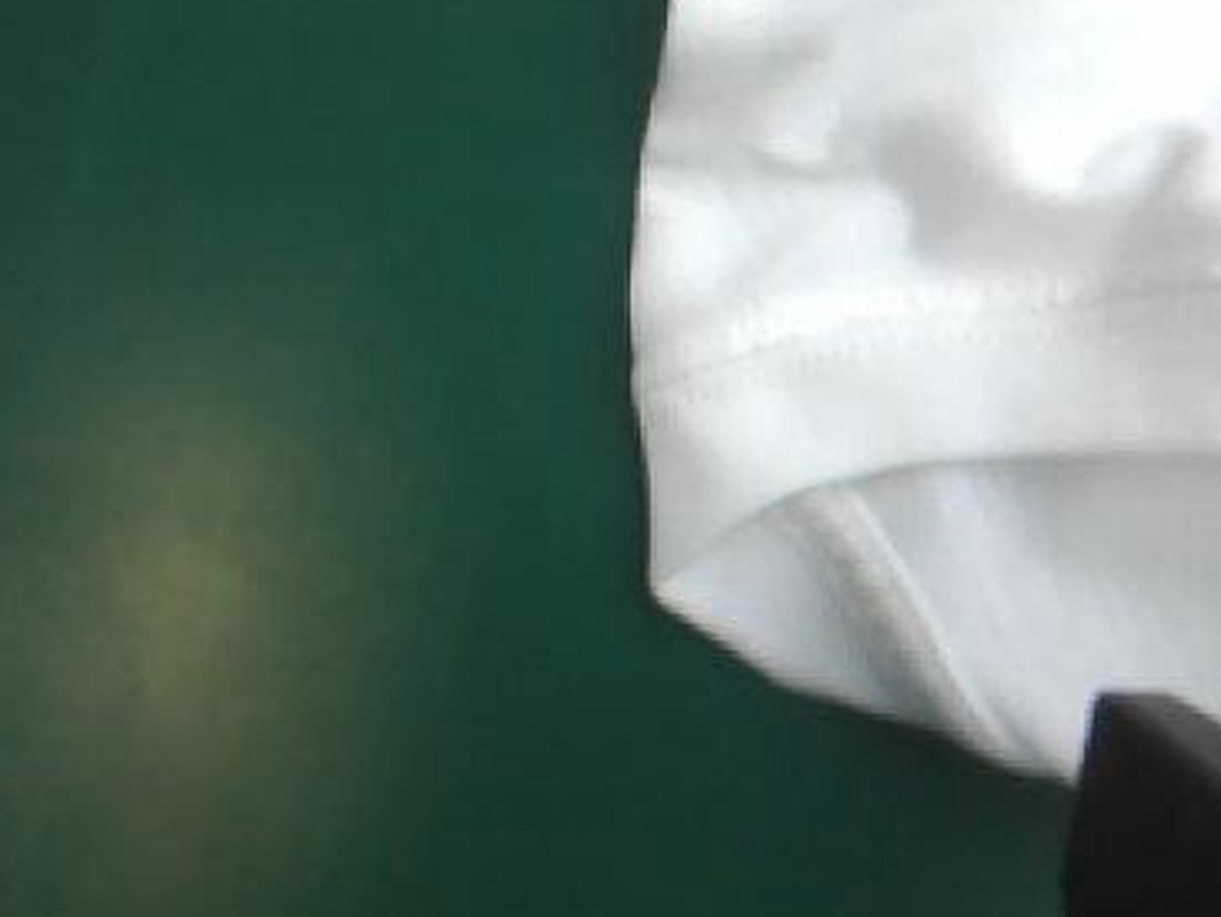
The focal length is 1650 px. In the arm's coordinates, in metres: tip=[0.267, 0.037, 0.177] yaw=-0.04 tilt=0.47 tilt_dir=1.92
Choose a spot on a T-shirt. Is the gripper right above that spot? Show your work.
T-shirt: at (1099, 158)
Where the gripper would land: (646, 658)
Offset right in the picture ≈ 0.061 m
Offset up in the picture ≈ 0.063 m
Picture right, in the arm's axes = (cos(yaw), sin(yaw)) = (cos(-0.04), sin(-0.04)) = (0.999, -0.040)
Picture up, in the arm's axes = (-sin(yaw), cos(yaw)) = (0.040, 0.999)
Move = offset right × picture right + offset up × picture up = 0.061 × (0.999, -0.040) + 0.063 × (0.040, 0.999) = (0.063, 0.060) m
New position = tip + move = (0.267, 0.037) + (0.063, 0.060) = (0.330, 0.097) m
Distance to move = √(0.063² + 0.060²) = 0.087 m
Lined up (within 0.02 m)? 0.087 ≥ 0.02, so no
